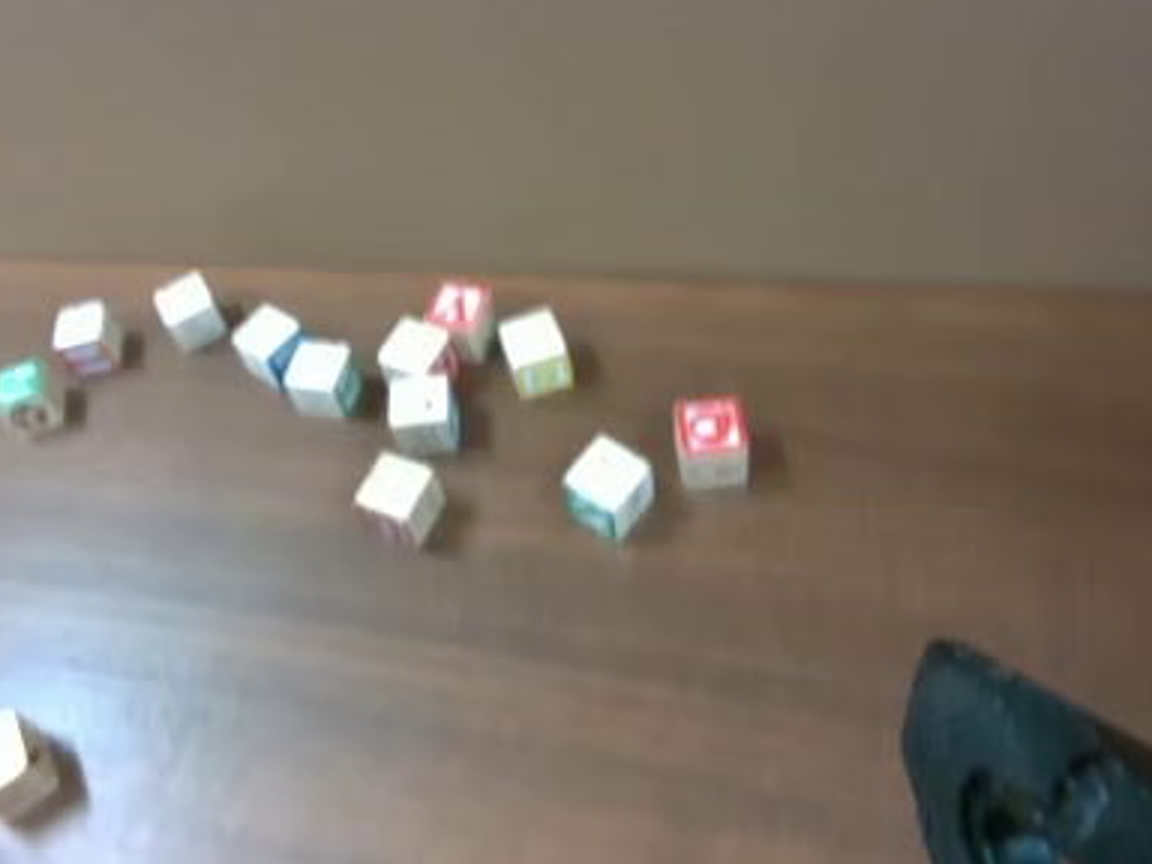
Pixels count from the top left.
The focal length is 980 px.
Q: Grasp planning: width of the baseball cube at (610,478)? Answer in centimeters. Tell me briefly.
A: Probably around 3.9 centimeters.
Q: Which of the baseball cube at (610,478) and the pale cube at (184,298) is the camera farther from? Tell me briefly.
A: Looks like the pale cube.
